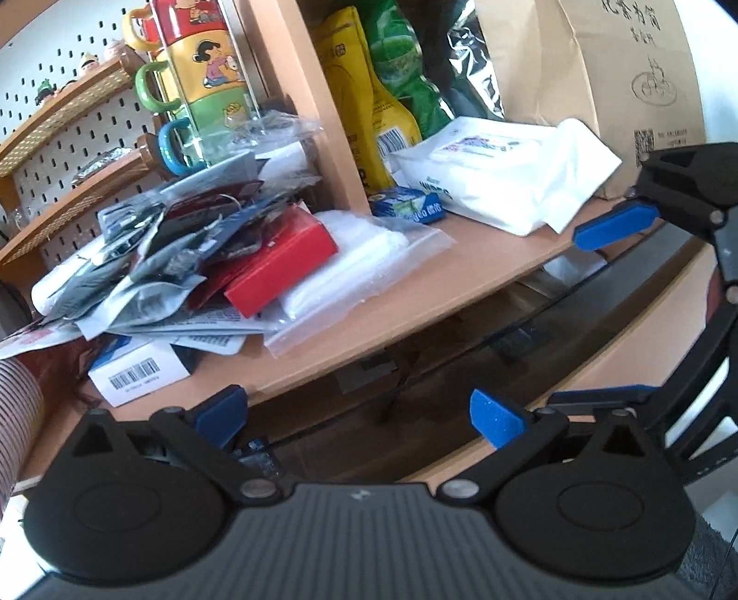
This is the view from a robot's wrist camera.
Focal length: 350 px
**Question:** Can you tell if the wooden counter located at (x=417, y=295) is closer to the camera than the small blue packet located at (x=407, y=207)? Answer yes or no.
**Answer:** Yes.

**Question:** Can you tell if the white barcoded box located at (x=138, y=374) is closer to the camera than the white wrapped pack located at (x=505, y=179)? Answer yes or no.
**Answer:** Yes.

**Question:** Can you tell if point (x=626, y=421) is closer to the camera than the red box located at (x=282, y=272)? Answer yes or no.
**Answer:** Yes.

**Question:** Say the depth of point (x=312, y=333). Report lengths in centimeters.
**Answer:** 18.0 centimeters.

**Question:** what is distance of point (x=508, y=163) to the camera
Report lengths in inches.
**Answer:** 8.5 inches.

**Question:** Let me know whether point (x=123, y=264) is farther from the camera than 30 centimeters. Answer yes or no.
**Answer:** No.

